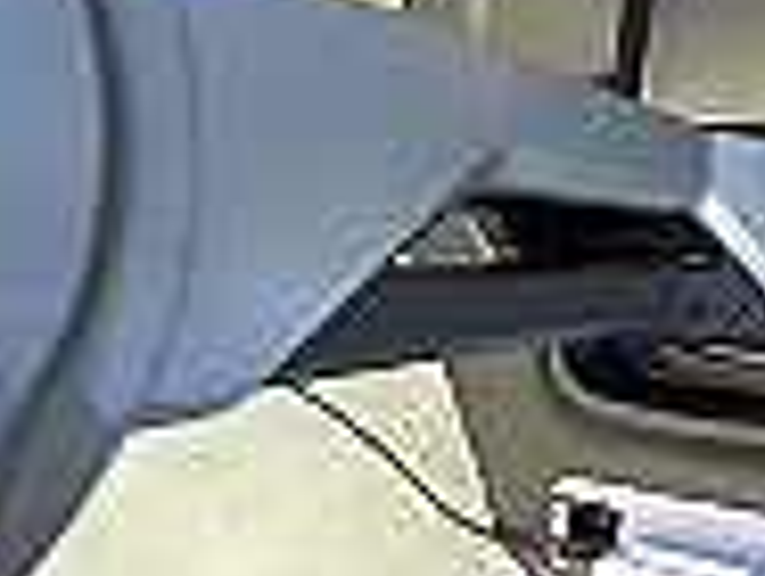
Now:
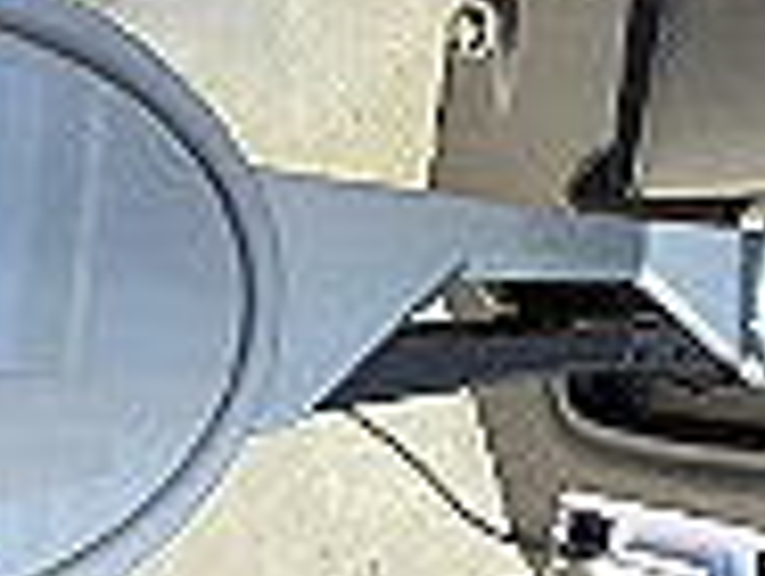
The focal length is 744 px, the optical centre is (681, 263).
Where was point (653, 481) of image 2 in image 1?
[675, 465]
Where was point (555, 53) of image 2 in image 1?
out of view
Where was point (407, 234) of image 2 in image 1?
[418, 108]
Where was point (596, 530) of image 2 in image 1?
[603, 524]
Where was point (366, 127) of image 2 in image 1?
hidden
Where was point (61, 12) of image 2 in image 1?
out of view
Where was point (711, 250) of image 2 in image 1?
out of view
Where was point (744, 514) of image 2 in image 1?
out of view
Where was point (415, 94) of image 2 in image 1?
hidden
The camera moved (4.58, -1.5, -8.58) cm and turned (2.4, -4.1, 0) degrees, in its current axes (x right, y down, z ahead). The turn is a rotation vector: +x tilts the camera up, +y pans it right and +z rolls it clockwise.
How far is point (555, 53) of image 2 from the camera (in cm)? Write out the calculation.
Match in image 1: out of view, so can't triangulate
Depth ≈ 65.1 cm
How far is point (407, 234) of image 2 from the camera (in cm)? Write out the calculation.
Match in image 1: (418, 108)
Lens distortion: small
With the camera's turn undone = (418, 108) rotated by (-2.4, 4.1, 0) degrees = (478, 143)
Shift in y = 143 − 234 = -91 px
Pixels from centre = 143 − 263 = -120 px
Depth = (focal length × move down − pixels from centre × move ahead) ÷ shift = (744 × (-1.5) − (-120) × (-8.58)) ÷ (-91) = (-1116 − 1029.6) ÷ (-91) = -2145.6 ÷ (-91) = 23.6 cm
